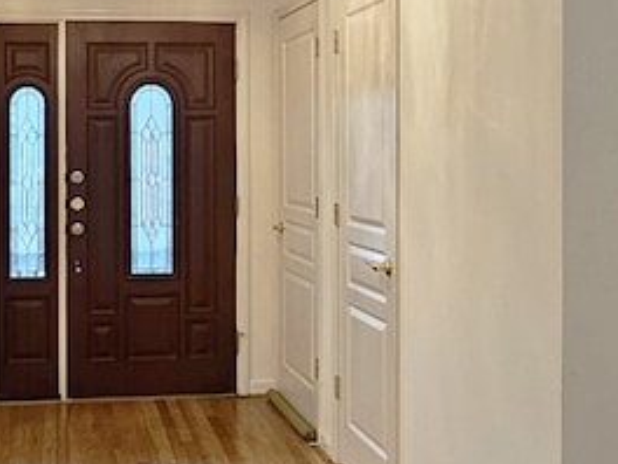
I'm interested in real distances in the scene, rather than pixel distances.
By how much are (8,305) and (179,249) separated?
1.03 m

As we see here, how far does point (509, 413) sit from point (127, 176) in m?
3.12

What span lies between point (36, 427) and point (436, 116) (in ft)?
9.33

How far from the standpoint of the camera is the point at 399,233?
362 cm

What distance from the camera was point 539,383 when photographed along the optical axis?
8.70 feet

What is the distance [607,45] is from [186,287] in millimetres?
4424

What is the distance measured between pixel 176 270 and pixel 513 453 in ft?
10.0

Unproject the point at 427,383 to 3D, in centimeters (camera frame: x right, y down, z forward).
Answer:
(39, 51, 344)

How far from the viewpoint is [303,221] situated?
5084 mm

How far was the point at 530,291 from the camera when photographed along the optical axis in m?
2.68

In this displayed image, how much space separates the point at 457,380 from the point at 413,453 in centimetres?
54

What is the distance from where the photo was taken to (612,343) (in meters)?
1.36

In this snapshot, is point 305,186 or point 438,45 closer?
point 438,45

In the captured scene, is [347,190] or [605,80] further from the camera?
[347,190]

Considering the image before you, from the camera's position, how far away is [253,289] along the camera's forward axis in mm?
5660

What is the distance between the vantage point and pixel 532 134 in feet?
8.61

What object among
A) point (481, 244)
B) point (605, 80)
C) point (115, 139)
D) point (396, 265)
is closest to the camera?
point (605, 80)

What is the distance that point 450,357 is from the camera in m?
3.23

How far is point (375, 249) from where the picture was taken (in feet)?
12.9

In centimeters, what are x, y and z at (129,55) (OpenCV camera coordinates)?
(-103, -102, 533)

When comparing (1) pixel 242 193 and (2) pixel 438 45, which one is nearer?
(2) pixel 438 45

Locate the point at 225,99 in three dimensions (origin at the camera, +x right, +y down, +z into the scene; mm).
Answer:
(-489, -778, 5524)

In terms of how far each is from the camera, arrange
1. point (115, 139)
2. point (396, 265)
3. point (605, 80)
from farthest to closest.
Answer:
point (115, 139), point (396, 265), point (605, 80)
